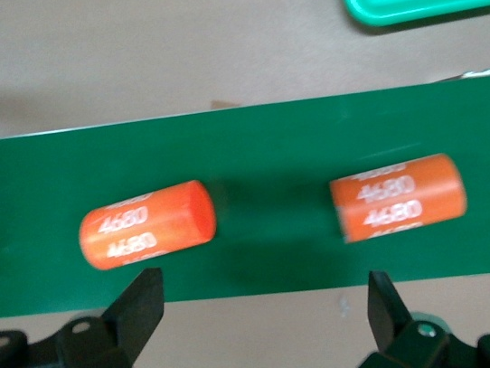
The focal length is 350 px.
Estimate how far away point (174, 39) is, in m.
0.33
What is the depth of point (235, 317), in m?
0.36
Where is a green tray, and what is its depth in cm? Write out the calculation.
Position in the image: (266, 160)
Endpoints: (281, 103), (298, 289)
Size in pixels = √((298 - 281)² + (289 - 103)²) = 187 px
Actual size ≈ 14.5 cm
Distance from the camera = focal length · actual size / size in pixels = 350 · 14.5 / 187 = 27.1 cm
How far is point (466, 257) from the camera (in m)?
0.26
